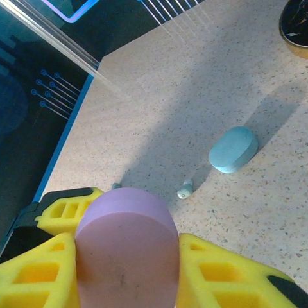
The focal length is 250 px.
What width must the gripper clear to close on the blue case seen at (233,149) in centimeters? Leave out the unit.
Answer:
4.1
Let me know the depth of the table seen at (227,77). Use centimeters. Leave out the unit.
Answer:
38.8
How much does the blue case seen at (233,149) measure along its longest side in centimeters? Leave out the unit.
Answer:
5.8
